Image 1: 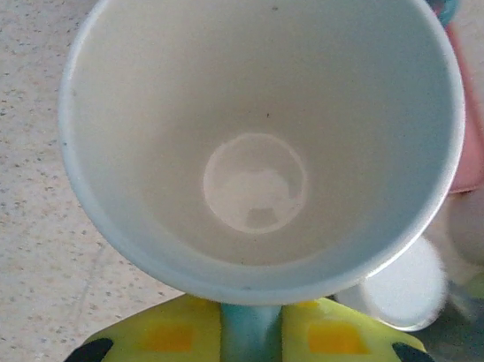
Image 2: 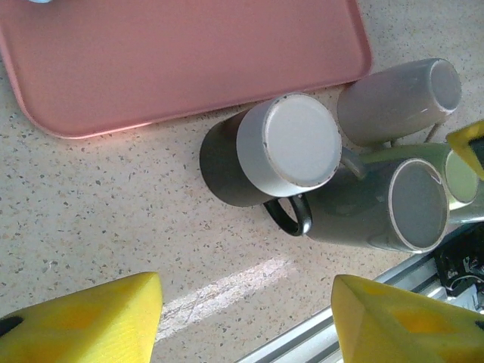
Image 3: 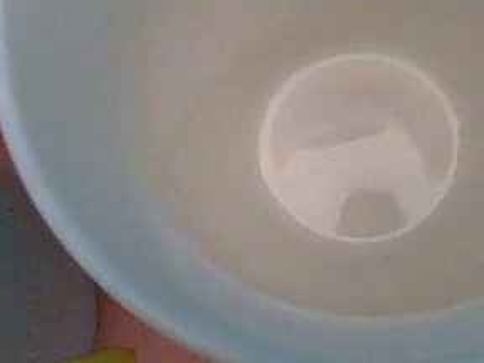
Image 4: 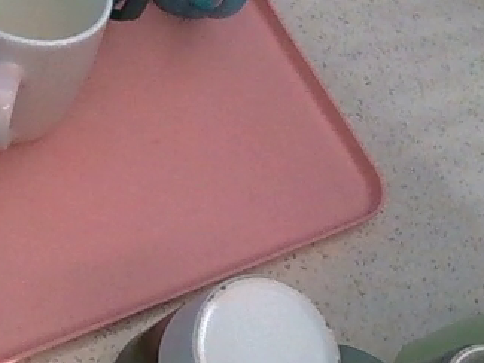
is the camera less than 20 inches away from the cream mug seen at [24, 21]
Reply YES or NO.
YES

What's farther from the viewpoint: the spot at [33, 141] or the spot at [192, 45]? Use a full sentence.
Between the spot at [33, 141] and the spot at [192, 45], the more distant from the lens is the spot at [192, 45].

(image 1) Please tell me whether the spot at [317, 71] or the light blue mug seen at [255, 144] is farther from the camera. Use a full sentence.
Between the spot at [317, 71] and the light blue mug seen at [255, 144], the more distant from the lens is the light blue mug seen at [255, 144].

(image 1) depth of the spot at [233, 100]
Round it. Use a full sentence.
The spot at [233, 100] lies at roughly 5 inches from the camera.

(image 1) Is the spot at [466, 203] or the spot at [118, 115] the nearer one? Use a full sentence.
Of the spot at [466, 203] and the spot at [118, 115], the camera is closer to the spot at [118, 115].

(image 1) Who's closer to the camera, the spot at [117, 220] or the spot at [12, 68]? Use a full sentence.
For the spot at [117, 220] versus the spot at [12, 68], closer to the camera is the spot at [117, 220].

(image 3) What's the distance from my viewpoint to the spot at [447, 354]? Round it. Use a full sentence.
The range from the camera to the spot at [447, 354] is 2 inches.

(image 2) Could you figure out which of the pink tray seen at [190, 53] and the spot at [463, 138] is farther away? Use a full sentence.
Looking at the pink tray seen at [190, 53] and the spot at [463, 138], the one further back is the pink tray seen at [190, 53].

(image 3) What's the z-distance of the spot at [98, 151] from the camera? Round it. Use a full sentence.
The estimated depth of the spot at [98, 151] from the camera is 3 inches.

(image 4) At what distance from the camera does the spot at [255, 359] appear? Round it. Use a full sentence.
The spot at [255, 359] is at a depth of 9 inches.

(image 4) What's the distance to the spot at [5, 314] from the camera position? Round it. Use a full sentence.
The depth of the spot at [5, 314] is 11 inches.

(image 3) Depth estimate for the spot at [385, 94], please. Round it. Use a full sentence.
The distance between the lens and the spot at [385, 94] is 5 inches.

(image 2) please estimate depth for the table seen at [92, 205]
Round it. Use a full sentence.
Along the camera's viewing axis, the table seen at [92, 205] is 9 inches out.

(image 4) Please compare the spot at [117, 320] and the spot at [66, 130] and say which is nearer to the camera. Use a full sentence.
Of the spot at [66, 130] and the spot at [117, 320], the one nearer the lens is the spot at [117, 320].

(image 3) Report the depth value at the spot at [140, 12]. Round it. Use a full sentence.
The distance between the lens and the spot at [140, 12] is 4 inches.

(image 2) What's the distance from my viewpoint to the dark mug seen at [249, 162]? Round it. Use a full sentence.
The distance between the lens and the dark mug seen at [249, 162] is 8 inches.

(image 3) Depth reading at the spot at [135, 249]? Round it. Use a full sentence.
From where the picture was taken, the spot at [135, 249] is about 3 inches away.

